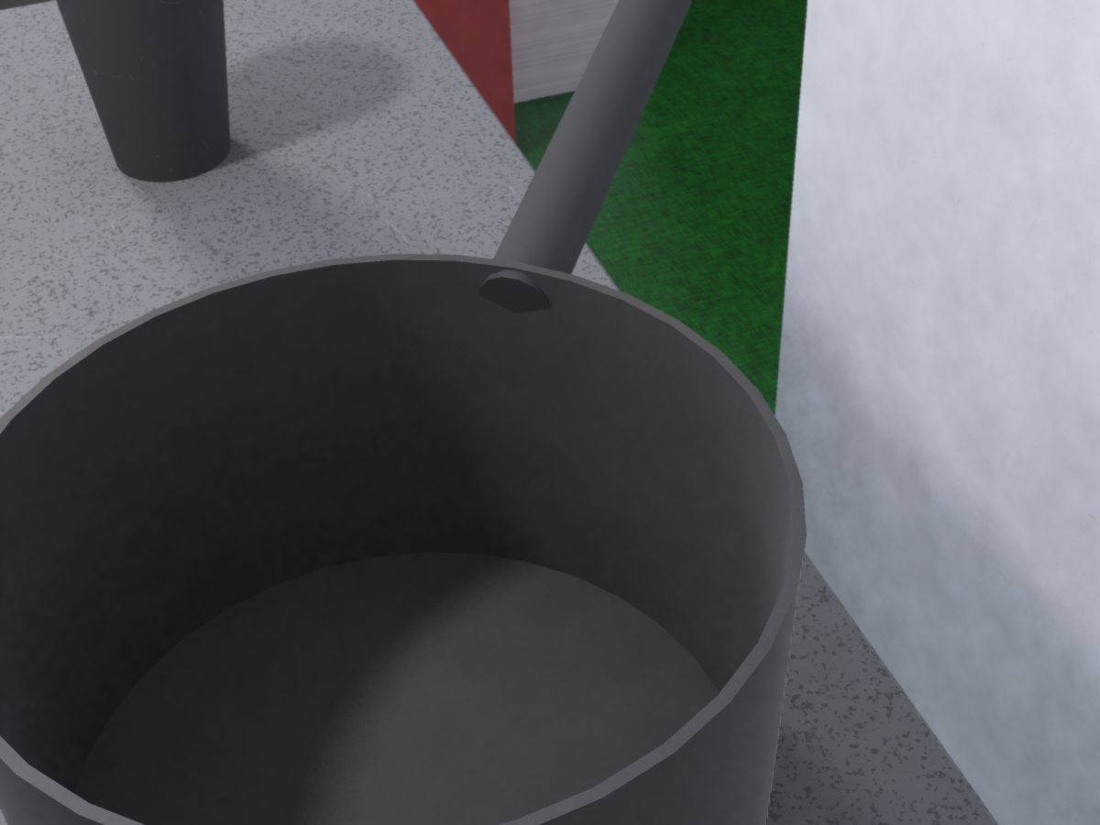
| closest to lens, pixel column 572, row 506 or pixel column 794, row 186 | pixel column 572, row 506 |
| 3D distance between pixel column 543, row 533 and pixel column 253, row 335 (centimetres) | 11.2 |
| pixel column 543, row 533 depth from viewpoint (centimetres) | 50.3 |
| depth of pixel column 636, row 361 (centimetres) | 44.0 |
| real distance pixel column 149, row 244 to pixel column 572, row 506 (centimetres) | 26.5 |
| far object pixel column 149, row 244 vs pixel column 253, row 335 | pixel column 149, row 244 |
